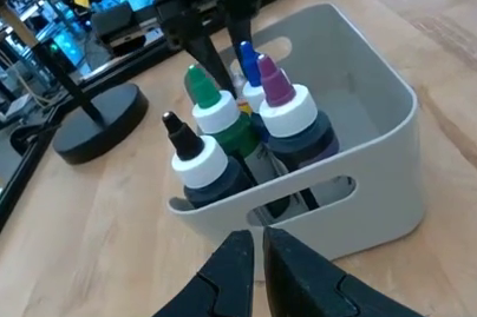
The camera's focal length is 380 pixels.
Looking from the camera, where would a wedge on the small white cap at pixel (200, 171) stop it from drifting sideways into the small bottle at pixel (302, 142), right or left? right
A crop window is centered on the small bottle at pixel (302, 142). To re-center it on the small white cap at pixel (200, 171), which way should it slide, left or right? left
In image coordinates where y increases downward, which object has the bigger y value: the small white cap at pixel (200, 171) or the green-bodied bottle at pixel (223, 121)? the small white cap
